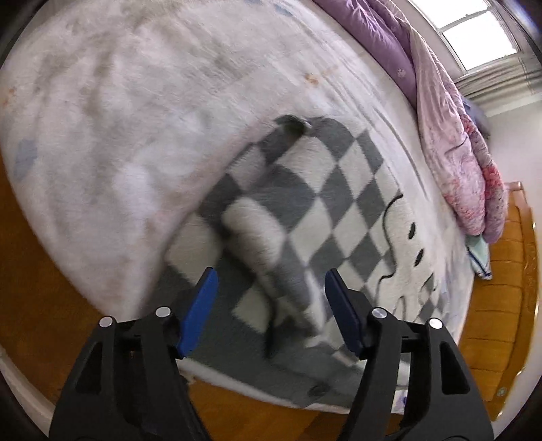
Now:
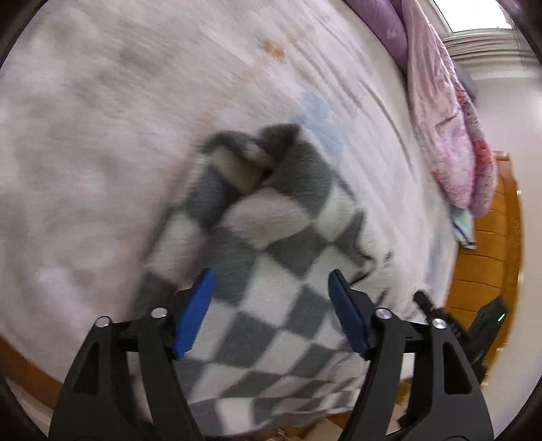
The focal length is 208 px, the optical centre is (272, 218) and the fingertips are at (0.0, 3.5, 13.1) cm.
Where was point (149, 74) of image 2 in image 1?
[235, 76]
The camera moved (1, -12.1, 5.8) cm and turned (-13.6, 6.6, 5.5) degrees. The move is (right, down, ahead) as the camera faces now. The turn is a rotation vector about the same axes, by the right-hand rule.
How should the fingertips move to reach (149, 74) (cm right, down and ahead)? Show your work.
Match in image 1: (235, 76)
Lens distortion: too large to triangulate
Depth ≈ 12.7 cm
Right of the camera ≈ -11.0 cm
Down from the camera ≈ -12.9 cm
Offset = (right, down, depth) - fingertips = (-11.0, -12.9, 12.7) - (0.0, 3.5, 13.1) = (-11.0, -16.4, -0.4) cm
Is that point where the fingertips would close? no
